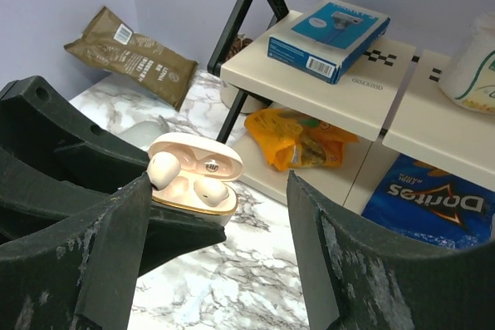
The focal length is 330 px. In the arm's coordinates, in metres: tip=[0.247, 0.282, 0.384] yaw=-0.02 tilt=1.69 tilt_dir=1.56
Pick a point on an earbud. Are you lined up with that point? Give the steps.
Earbud: at (209, 189)
Going straight down, the gripper lands at: (217, 222)
Error right in the picture ≈ -0.004 m
Error up in the picture ≈ 0.012 m
Picture right, in the arm's axes = (cos(yaw), sin(yaw)) = (cos(-0.02), sin(-0.02)) = (1.000, -0.020)
Picture up, in the arm's axes = (-sin(yaw), cos(yaw)) = (0.020, 1.000)
Move = error right × picture right + error up × picture up = -0.004 × (1.000, -0.020) + 0.012 × (0.020, 1.000) = (-0.004, 0.012) m
New position = tip + move = (0.247, 0.282) + (-0.004, 0.012) = (0.243, 0.294) m
Length of the move = √((-0.004)² + 0.012²) = 0.013 m
Lined up (within 0.02 m)? 0.013 < 0.02, so yes
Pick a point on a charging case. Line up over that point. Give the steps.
Charging case: at (202, 156)
Going straight down, the gripper lands at: (217, 222)
Error right in the picture ≈ -0.010 m
Error up in the picture ≈ 0.029 m
Picture right, in the arm's axes = (cos(yaw), sin(yaw)) = (cos(-0.02), sin(-0.02)) = (1.000, -0.020)
Picture up, in the arm's axes = (-sin(yaw), cos(yaw)) = (0.020, 1.000)
Move = error right × picture right + error up × picture up = -0.010 × (1.000, -0.020) + 0.029 × (0.020, 1.000) = (-0.009, 0.029) m
New position = tip + move = (0.247, 0.282) + (-0.009, 0.029) = (0.238, 0.311) m
Length of the move = √((-0.009)² + 0.029²) = 0.030 m
Lined up before the move (within 0.02 m)? 0.030 ≥ 0.02, so no
